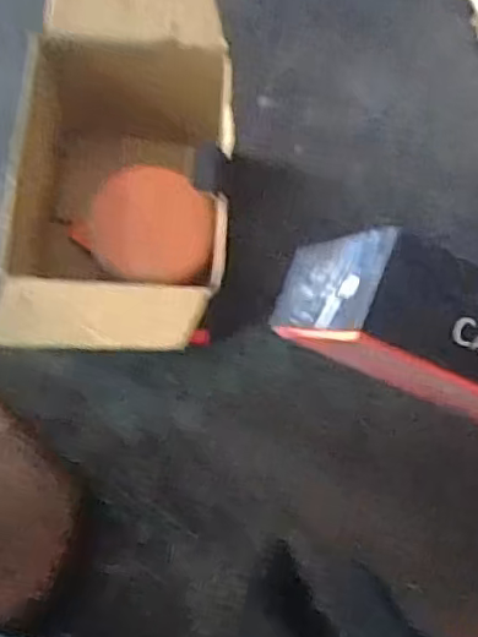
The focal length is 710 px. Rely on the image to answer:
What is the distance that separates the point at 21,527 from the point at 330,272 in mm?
286

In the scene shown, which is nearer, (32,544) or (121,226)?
(32,544)

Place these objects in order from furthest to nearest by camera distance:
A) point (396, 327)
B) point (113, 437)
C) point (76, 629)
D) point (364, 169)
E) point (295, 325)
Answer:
point (364, 169) → point (113, 437) → point (76, 629) → point (295, 325) → point (396, 327)

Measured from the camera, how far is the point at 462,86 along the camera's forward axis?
2.161ft

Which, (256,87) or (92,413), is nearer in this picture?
(92,413)

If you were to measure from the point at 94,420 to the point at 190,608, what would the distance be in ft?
0.53

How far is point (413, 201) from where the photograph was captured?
2.055 feet

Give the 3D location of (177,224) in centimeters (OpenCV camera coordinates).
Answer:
(-4.7, -7.1, 55.8)

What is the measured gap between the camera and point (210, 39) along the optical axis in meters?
0.54

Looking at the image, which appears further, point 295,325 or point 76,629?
point 76,629

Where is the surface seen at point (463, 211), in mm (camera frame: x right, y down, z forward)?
(194, -92, 617)

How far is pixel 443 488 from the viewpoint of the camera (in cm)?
53.5

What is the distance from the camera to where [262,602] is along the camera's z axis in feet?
1.13

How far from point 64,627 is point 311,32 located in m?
0.56

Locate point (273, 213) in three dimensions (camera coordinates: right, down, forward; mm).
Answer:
(30, -88, 616)

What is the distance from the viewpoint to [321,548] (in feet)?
1.70

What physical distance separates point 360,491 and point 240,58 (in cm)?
40.4

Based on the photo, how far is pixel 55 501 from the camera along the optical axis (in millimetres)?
498

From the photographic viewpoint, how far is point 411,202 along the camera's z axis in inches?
24.63

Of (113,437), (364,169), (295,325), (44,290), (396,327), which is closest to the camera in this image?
(396,327)

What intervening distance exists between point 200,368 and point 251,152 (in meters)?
0.20

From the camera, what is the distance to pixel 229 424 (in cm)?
55.8

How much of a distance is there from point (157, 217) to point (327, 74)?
235 mm
